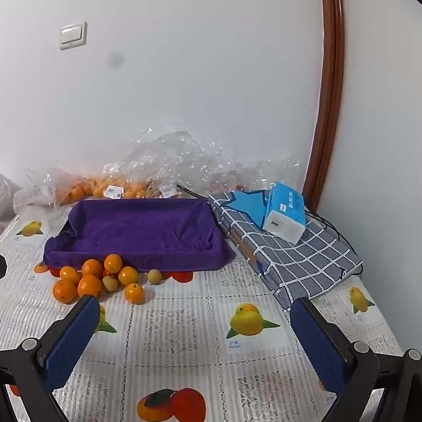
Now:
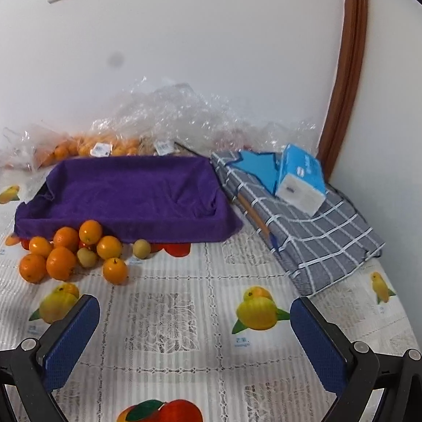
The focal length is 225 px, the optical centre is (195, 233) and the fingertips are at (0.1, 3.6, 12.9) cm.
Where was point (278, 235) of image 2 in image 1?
[263, 262]
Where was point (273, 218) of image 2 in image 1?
[259, 249]
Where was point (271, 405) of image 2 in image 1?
[260, 394]
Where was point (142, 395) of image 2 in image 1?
[158, 385]
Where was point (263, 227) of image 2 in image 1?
[251, 257]
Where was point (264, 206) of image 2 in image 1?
[251, 240]
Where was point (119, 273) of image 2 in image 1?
[138, 295]
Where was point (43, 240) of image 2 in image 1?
[71, 269]
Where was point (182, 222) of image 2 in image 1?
[186, 255]
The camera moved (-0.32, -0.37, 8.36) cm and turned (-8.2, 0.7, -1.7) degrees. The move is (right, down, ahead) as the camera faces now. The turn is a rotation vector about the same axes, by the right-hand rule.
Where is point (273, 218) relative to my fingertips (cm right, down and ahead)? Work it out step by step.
In image 1: (259, 249)
Lens distortion: too large to triangulate
Depth: about 31.4 cm
Right of the camera: about 11.5 cm
Down from the camera: about -2.2 cm
Offset = (right, down, depth) - fingertips = (11.5, -2.2, 31.4) - (0.1, 3.6, 12.9) = (11.4, -5.8, 18.5) cm
Would closing now pinch that exact spot? no
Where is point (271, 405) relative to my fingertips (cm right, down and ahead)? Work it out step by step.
In image 1: (260, 394)
Lens distortion: too large to triangulate
Depth: about 17.0 cm
Right of the camera: about 7.8 cm
Down from the camera: about 17.7 cm
Offset = (right, down, depth) - fingertips = (7.8, 17.7, 17.0) - (0.1, 3.6, 12.9) = (7.7, 14.1, 4.1) cm
Would closing now pinch that exact spot? no
